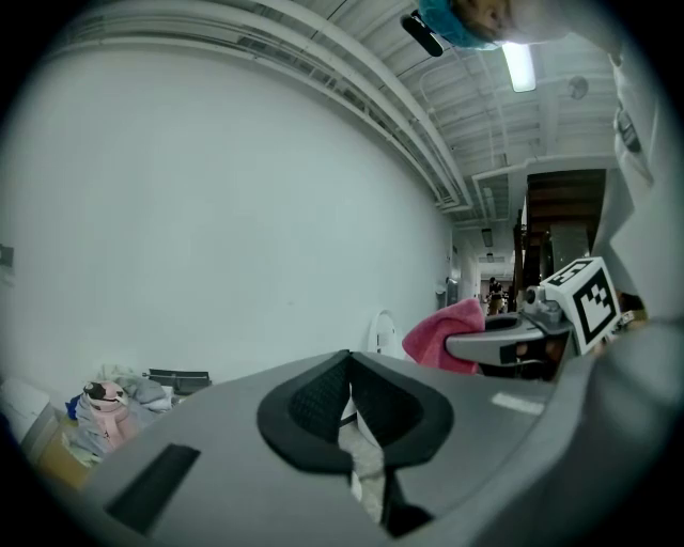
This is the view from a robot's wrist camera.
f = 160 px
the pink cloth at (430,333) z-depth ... 6.7 in.
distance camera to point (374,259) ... 49.6 in.
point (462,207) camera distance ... 82.0 in.
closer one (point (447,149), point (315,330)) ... Point (315,330).
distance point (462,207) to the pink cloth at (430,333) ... 109.9 in.
